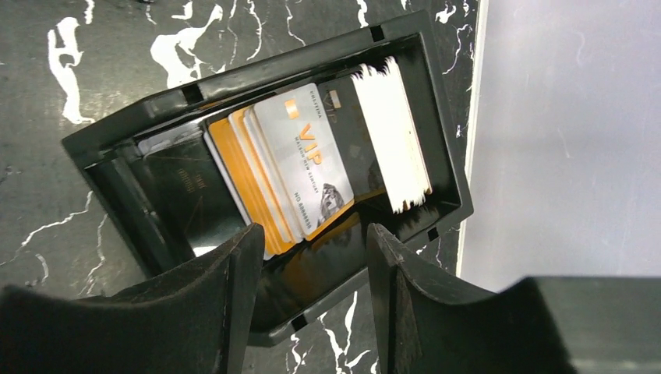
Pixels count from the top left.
Prompt: closer one? the credit cards / the black tray
Reply in plain English.
Response: The black tray sits closer.

Prompt: What's the physical length of the credit cards? Reply in plain English.
Response: 9 cm, roughly.

